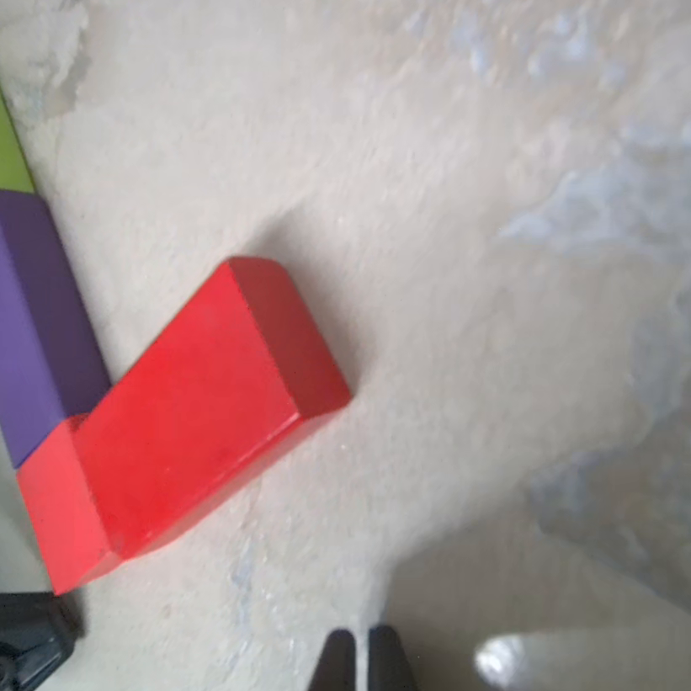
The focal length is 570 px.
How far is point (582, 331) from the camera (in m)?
0.079
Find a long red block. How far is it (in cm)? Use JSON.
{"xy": [232, 384], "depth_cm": 9.7}
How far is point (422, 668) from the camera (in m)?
0.096
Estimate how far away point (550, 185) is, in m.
0.080
